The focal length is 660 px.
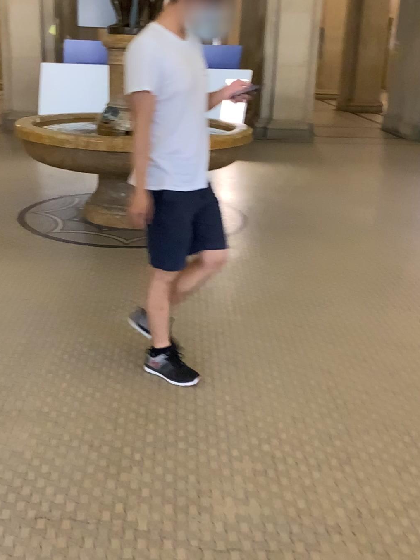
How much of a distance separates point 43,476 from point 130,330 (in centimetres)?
126

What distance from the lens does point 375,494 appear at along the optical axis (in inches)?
89.8

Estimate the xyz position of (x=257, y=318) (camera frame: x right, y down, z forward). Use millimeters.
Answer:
(259, 210, 3668)

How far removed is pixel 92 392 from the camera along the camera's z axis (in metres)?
2.83

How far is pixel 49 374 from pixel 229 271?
1660 mm

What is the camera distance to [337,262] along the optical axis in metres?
4.59

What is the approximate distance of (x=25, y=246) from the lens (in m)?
4.63

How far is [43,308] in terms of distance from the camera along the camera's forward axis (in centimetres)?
366

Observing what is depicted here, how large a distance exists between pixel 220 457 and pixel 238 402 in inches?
16.2

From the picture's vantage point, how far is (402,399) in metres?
2.91

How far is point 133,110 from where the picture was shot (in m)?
2.39

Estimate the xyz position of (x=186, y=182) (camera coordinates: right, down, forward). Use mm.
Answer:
(-96, -393, 2640)

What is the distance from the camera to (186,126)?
8.46 ft

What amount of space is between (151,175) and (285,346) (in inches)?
48.2

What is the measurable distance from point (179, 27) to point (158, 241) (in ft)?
2.75

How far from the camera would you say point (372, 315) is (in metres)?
3.78

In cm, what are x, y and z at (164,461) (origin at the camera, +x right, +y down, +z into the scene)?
(-16, 65, 240)

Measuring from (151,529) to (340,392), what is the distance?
1.17m
